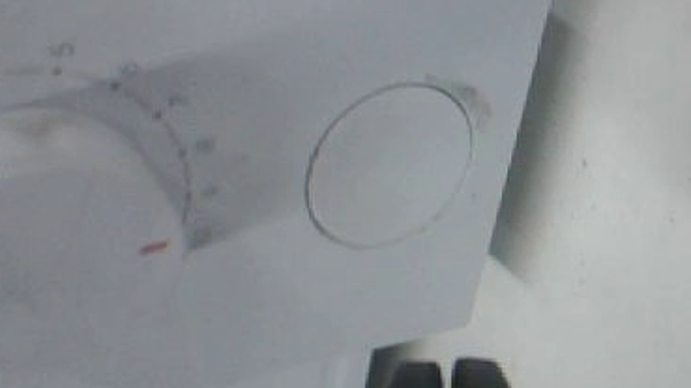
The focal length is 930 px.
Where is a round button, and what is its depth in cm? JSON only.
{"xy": [390, 162], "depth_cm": 17.7}
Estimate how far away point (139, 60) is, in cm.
14.1
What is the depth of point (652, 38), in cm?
18.1
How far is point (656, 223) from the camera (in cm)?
18.4
